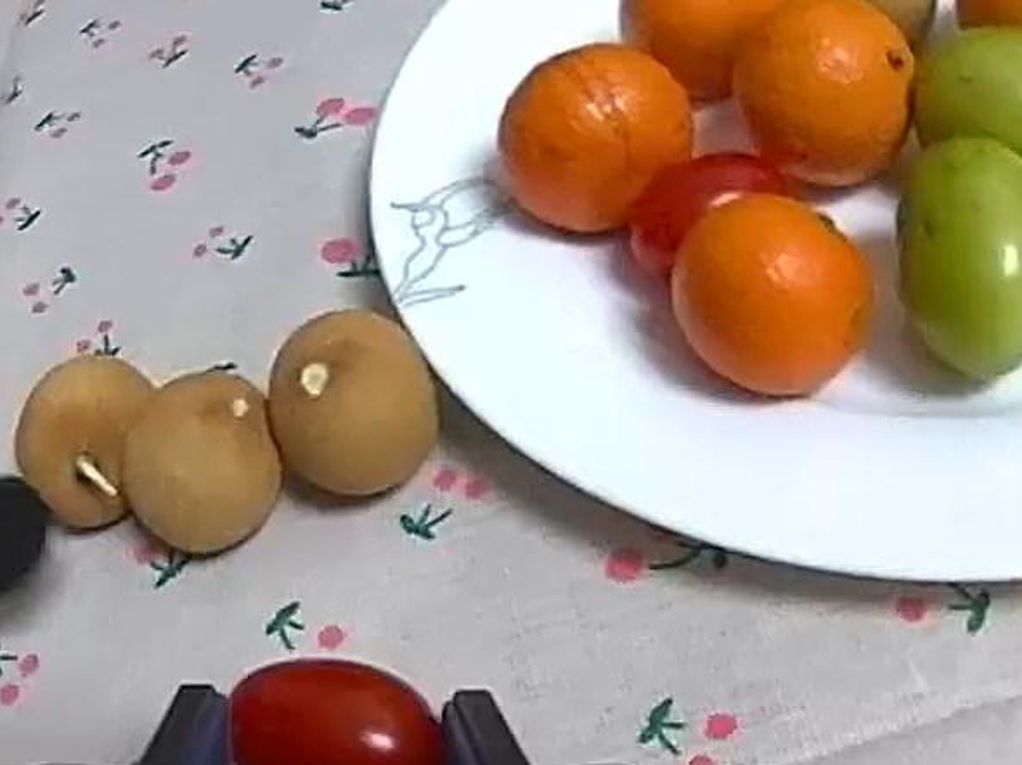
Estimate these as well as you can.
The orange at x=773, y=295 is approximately 2.9 cm in width.
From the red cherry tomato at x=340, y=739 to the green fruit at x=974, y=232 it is 11.0 cm.
